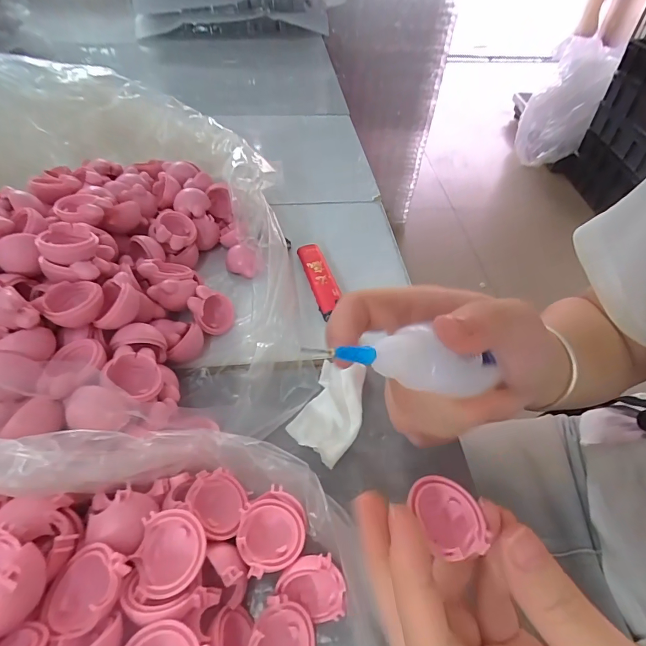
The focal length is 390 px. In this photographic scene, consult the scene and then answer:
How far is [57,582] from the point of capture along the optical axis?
0.149 meters

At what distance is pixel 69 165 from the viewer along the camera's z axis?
365 mm

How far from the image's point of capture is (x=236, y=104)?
0.921m

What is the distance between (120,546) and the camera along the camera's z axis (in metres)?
0.158

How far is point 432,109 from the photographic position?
139.9 cm

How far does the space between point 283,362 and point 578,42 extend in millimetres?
2712

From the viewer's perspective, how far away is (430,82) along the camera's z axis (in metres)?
1.365

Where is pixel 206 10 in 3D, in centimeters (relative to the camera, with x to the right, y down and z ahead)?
(-23.4, -62.7, 79.1)

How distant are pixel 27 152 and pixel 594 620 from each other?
47.7 centimetres

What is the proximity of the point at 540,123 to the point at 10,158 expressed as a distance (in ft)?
7.853

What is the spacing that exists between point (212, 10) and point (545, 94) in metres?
1.938

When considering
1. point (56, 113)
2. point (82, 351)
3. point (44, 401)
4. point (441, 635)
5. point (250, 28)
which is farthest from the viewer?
point (250, 28)

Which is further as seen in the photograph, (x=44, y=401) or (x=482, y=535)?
(x=44, y=401)

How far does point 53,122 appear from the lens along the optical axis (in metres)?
0.355

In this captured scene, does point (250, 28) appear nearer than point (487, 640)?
No

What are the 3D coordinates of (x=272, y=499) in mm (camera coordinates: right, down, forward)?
(-24, 83, 186)

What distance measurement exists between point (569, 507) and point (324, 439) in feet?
0.858

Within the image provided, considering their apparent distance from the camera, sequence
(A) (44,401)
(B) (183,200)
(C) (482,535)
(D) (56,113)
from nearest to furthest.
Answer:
(C) (482,535)
(A) (44,401)
(B) (183,200)
(D) (56,113)

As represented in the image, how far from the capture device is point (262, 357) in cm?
25.9

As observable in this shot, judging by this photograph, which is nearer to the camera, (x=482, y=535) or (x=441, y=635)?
(x=441, y=635)

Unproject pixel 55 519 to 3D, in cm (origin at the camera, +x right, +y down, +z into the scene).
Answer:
(-10.8, 7.9, 15.9)

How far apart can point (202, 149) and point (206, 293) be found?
0.185 m

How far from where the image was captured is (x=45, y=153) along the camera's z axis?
1.167 ft
